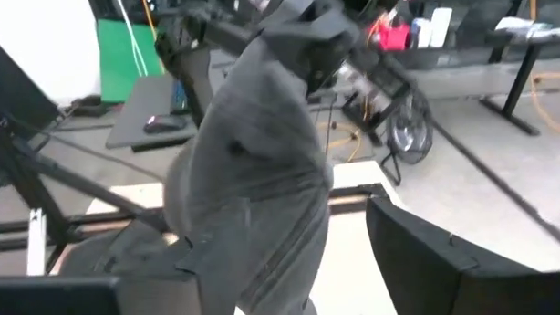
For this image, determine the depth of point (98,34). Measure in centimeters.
308.1cm
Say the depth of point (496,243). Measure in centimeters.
155.4cm
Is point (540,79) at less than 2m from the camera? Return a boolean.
false
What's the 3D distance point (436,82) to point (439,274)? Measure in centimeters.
383.8cm
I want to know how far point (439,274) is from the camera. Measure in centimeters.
6.4cm
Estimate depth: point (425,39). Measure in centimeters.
198.3cm
